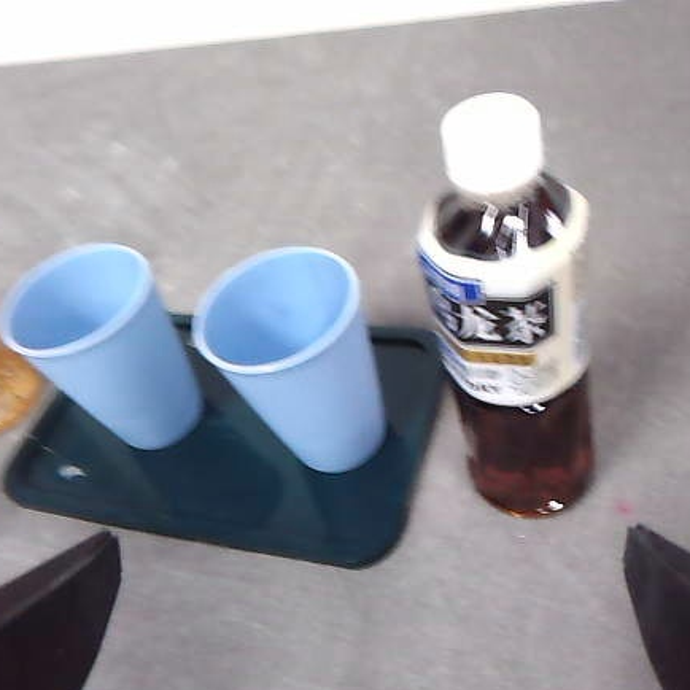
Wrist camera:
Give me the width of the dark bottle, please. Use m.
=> It's about 0.053 meters across.
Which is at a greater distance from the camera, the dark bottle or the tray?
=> The tray, I'd say.
